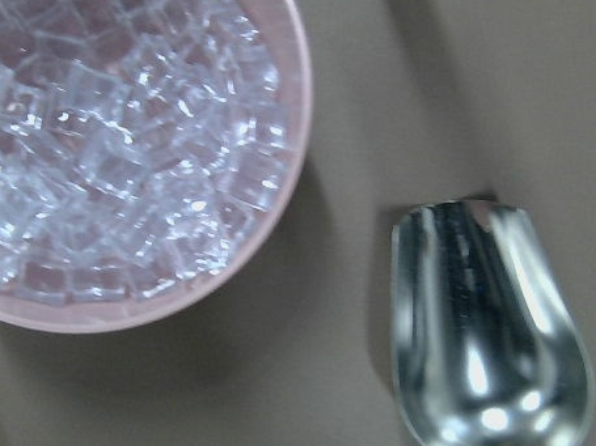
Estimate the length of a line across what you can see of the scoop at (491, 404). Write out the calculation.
True size ≈ 9.7 cm
Edge pixels: (414, 436), (588, 366)
Apparent size = sqrt((588 - 414)^2 + (436 - 366)^2) = 188 px
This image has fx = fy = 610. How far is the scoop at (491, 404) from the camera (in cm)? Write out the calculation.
Depth = focal length * true size / apparent size = 610 * 9.7 / 188 = 31.5 cm
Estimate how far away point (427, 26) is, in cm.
34.5
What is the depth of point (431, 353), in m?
0.315
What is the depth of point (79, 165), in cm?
29.7
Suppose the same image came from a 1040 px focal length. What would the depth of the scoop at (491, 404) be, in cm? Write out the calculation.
Depth = focal length * true size / apparent size = 1040 * 9.7 / 188 = 53.7 cm
